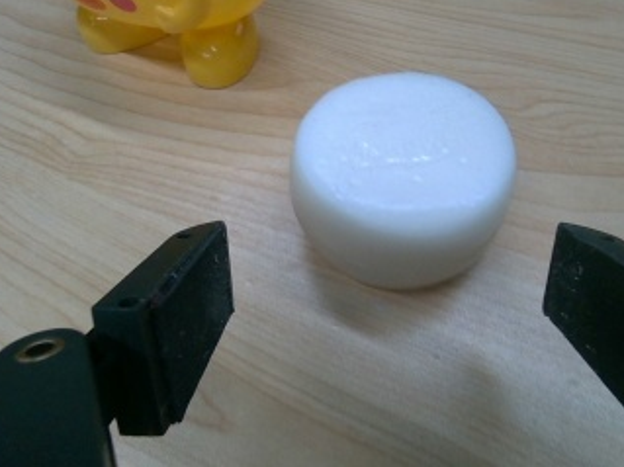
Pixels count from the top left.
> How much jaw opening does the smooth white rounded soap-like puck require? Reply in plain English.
About 60 mm.
